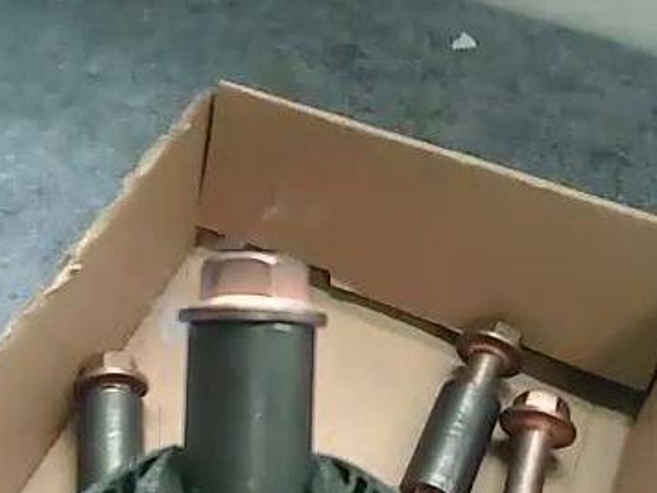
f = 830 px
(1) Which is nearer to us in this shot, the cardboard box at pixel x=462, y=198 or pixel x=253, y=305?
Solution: Pixel x=253, y=305.
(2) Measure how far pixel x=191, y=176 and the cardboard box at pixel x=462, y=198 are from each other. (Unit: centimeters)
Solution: 8.5 cm.
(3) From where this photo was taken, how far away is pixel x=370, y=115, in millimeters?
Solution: 324 mm.
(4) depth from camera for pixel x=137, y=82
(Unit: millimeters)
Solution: 332 mm.
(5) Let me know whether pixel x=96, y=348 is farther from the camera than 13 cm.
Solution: Yes.
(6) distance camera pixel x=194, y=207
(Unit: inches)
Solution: 10.6 in.
